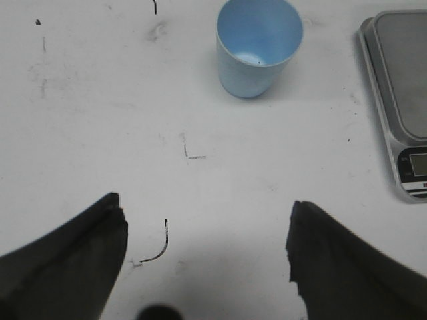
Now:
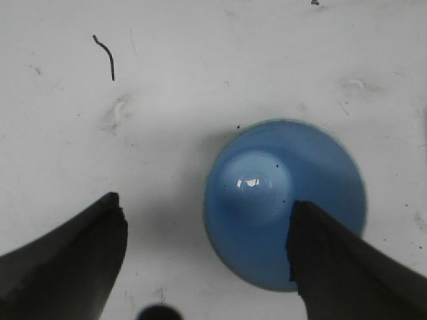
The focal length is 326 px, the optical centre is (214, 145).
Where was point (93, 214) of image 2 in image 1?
on the gripper
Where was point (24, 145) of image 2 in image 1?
[99, 48]
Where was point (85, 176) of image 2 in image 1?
[136, 66]
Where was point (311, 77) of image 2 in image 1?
hidden
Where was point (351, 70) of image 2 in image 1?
[303, 13]
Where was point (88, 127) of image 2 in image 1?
[139, 39]
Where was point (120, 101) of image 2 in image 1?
[160, 26]
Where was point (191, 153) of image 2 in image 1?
[204, 56]
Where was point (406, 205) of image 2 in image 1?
[344, 89]
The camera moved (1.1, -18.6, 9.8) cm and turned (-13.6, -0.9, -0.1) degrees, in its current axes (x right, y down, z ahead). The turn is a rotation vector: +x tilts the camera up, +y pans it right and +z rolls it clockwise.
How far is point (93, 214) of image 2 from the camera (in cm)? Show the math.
In image 1: it moves with the camera, so can't triangulate
Estimated depth: about 9.6 cm
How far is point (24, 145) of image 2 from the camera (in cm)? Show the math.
In image 1: (99, 48)
Lens distortion: small
Corrected for the turn = (99, 48) rotated by (13.6, 0.9, 0.1) degrees = (93, -44)
Parallax in y = -44 - 145 = -189 px
Pixels from centre = -44 - 145 = -189 px
Depth = (focal length * move down - pixels from centre * move ahead) / parallax = (326 * (-18.6) - (-189) * 9.8) / (-189) = (-6063.6 - (-1852.2)) / (-189) = -4211.4 / (-189) = 22.3 cm
